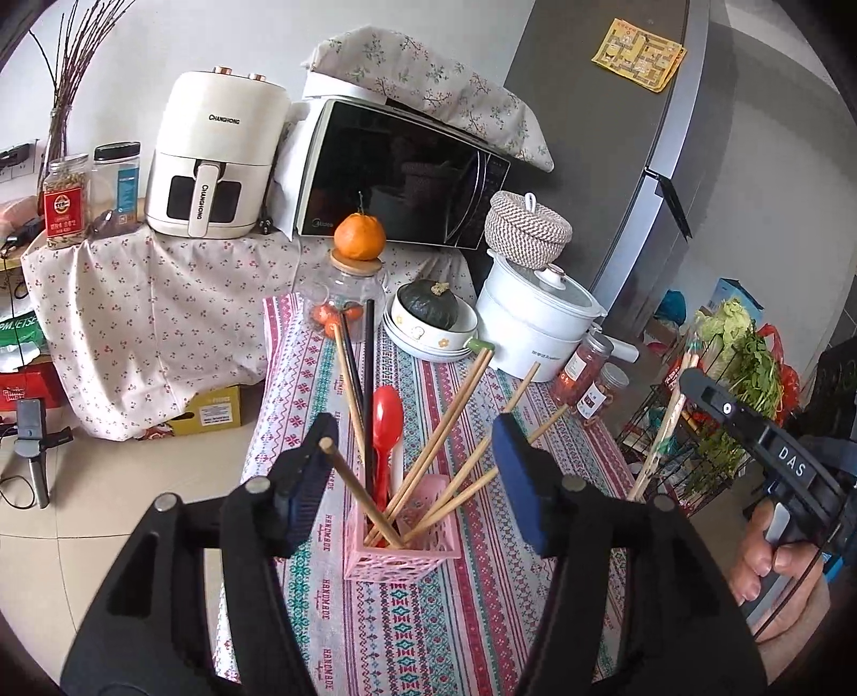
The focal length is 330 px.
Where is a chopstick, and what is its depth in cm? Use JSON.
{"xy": [325, 443], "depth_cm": 9.7}
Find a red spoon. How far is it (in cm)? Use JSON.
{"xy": [388, 419], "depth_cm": 21.3}
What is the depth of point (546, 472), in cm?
8.3
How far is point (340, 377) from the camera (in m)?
0.457
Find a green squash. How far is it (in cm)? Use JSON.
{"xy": [429, 300], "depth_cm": 52.5}
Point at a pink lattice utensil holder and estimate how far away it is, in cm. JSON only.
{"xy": [367, 564], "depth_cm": 21.0}
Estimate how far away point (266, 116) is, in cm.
41.7
